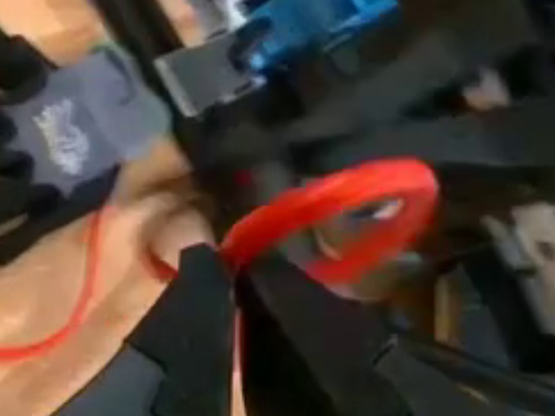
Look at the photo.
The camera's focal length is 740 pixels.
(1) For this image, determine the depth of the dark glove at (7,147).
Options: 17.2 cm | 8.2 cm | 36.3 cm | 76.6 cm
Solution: 36.3 cm
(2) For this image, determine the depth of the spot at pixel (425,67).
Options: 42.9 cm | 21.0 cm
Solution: 21.0 cm
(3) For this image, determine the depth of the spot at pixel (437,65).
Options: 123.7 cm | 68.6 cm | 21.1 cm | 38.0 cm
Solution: 21.1 cm
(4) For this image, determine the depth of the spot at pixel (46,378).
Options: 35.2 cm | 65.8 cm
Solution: 35.2 cm
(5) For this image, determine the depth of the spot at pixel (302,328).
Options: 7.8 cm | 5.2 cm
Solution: 7.8 cm
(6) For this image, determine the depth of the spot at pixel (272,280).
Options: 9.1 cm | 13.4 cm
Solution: 9.1 cm
